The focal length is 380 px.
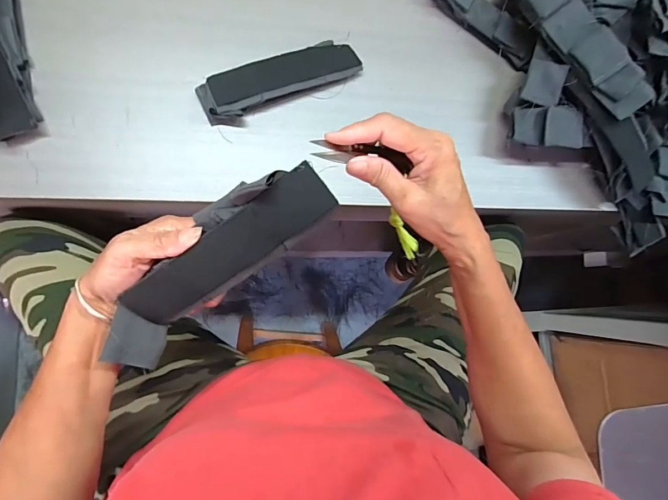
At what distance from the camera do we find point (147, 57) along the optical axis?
0.465 metres

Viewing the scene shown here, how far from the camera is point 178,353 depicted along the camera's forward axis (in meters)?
0.475

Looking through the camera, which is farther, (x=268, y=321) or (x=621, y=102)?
(x=268, y=321)

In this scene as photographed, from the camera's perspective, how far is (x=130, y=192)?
0.432 metres

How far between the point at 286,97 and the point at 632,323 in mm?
924

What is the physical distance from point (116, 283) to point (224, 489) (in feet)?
0.538

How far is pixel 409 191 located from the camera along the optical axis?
0.272m

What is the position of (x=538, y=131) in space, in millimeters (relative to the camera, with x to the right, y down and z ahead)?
(249, -144, 469)

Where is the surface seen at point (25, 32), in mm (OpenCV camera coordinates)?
(-339, -239, 428)

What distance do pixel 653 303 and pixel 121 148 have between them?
50.45 inches

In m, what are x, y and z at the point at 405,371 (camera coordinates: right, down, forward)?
(0.092, 0.157, 0.493)

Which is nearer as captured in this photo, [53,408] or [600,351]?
[53,408]

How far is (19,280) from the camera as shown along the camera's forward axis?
42.5cm

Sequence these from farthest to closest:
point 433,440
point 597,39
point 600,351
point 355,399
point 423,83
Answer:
1. point 600,351
2. point 423,83
3. point 597,39
4. point 355,399
5. point 433,440

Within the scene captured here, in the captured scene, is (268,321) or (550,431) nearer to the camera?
(550,431)

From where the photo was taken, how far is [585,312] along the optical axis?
3.655 feet

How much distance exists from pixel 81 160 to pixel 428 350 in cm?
47.3

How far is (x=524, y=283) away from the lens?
4.358 feet

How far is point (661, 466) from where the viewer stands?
1.286 ft

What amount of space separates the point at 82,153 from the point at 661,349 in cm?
112.2

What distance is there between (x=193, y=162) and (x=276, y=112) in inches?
4.52

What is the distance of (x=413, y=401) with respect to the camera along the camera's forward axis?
478mm

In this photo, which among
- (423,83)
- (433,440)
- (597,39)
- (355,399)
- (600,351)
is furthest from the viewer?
(600,351)
